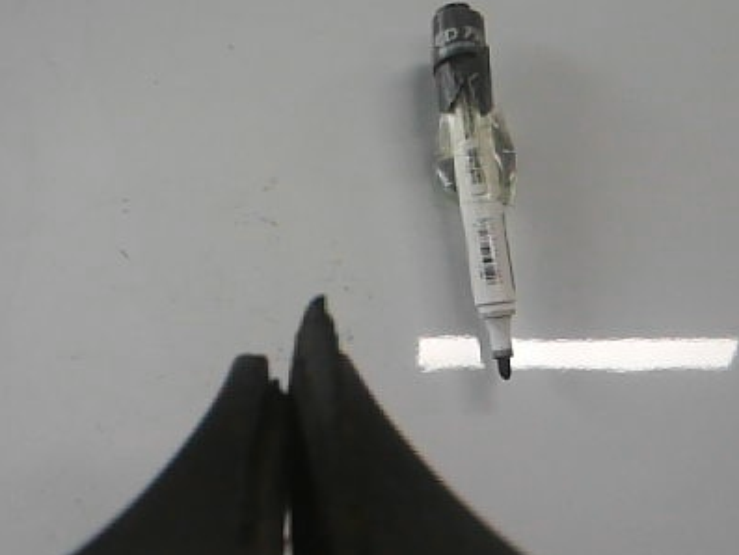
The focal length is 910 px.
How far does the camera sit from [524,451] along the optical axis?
1.119ft

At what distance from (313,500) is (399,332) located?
25.2 centimetres

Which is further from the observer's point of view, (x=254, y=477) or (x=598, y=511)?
(x=598, y=511)

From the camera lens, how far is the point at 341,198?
1.157ft

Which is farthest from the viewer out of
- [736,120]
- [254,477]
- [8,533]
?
[736,120]

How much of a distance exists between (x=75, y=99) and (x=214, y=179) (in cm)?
6.7

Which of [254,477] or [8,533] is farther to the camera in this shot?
[8,533]

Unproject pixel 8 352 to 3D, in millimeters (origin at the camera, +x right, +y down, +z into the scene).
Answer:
(-138, 29, 342)

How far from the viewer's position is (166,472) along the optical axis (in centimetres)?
9.1

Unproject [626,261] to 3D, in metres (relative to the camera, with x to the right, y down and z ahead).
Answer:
(0.095, -0.006, 0.351)

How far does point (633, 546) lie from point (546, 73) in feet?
0.58

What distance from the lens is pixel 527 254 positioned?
1.151ft

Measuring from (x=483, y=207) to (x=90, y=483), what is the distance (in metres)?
0.17

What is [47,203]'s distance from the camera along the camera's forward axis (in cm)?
35.0

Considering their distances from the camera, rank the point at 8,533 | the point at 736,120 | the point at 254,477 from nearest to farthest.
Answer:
the point at 254,477
the point at 8,533
the point at 736,120

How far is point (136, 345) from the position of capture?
1.127ft

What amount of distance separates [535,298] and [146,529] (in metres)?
0.28

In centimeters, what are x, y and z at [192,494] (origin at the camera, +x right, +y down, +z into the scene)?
(-1.6, 2.0, 8.5)

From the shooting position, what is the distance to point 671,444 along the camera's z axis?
0.34 m

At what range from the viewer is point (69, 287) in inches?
13.62

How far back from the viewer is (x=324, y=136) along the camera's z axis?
356mm

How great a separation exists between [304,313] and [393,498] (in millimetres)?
260
